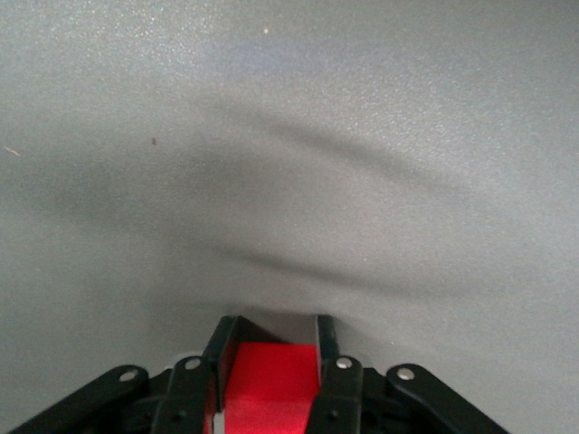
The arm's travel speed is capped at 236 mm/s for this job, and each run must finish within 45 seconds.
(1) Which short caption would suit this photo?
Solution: A black gripper with a red block between its jaws above a plain grey surface.
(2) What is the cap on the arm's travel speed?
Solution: The arm's travel speed is capped at 236 mm/s.
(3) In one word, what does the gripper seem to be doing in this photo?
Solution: Holding
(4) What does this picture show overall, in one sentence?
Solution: Black jaws with visible screws reach in from the bottom edge around a bright red block-like object, with a mostly empty grey surface beyond them.
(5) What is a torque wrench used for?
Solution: A torque wrench is used to tighten a fastener to a set torque.
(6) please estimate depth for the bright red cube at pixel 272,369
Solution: 13.4 cm.
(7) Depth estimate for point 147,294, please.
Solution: 15.4 cm.
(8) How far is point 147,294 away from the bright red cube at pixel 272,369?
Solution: 6.5 cm.
